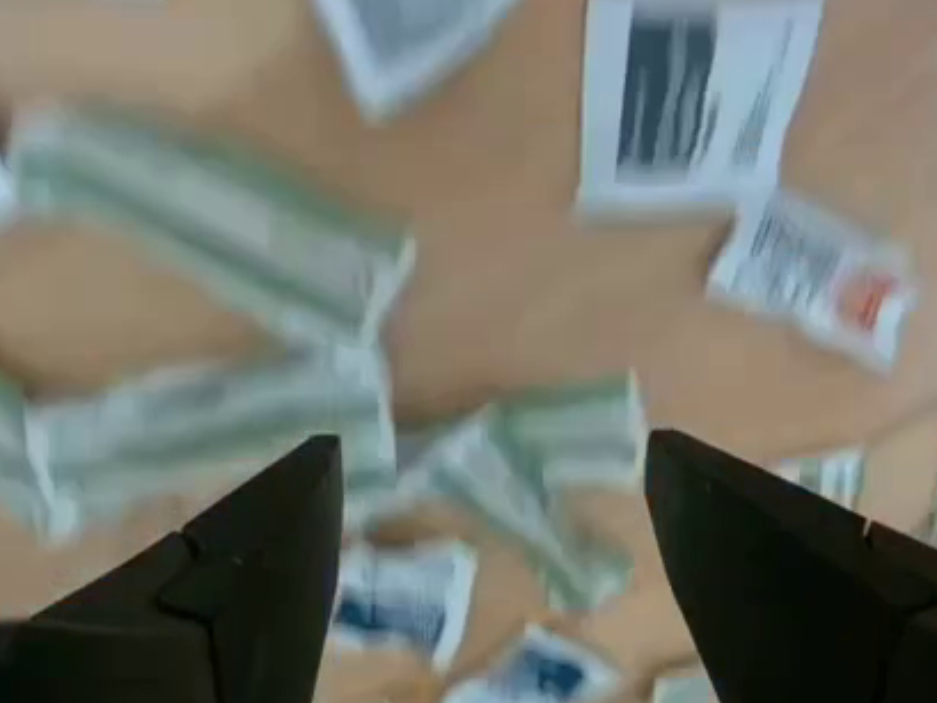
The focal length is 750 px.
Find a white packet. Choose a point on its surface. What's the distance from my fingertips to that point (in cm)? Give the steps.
Where the fingertips would meet: at (489, 457), depth ≈ 11.0 cm
White packet: at (805, 271), depth ≈ 19.6 cm
Ahead = object depth - fingertip depth = 19.6 - 11.0 = 8.6 cm
Right of the fingertips ≈ 9.2 cm
Down from the fingertips ≈ -3.4 cm
Total distance = sqrt(ahead^2 + right^2 + down^2) = sqrt(8.6^2 + 9.2^2 + (-3.4)^2) = 13.0 cm
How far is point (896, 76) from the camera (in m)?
0.180
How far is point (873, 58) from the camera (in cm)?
17.7
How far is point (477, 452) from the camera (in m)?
0.196
